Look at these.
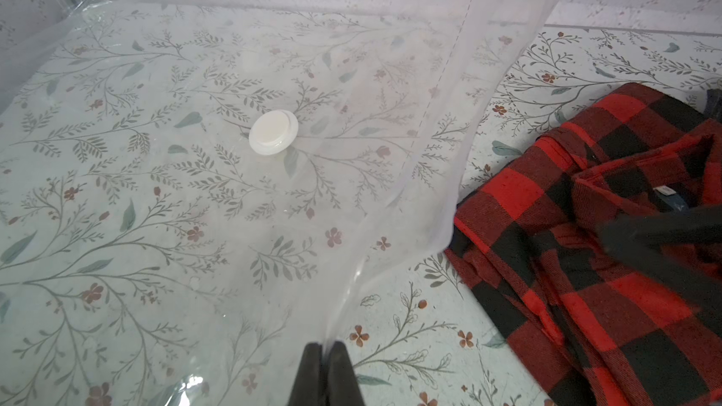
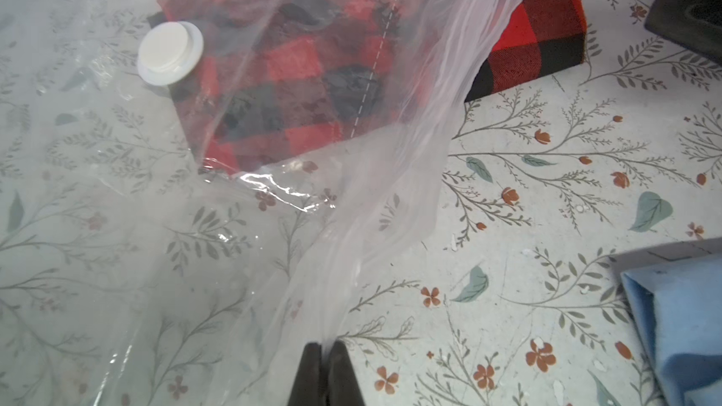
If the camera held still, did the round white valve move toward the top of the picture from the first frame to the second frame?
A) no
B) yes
B) yes
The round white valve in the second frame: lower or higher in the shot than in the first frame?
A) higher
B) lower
A) higher
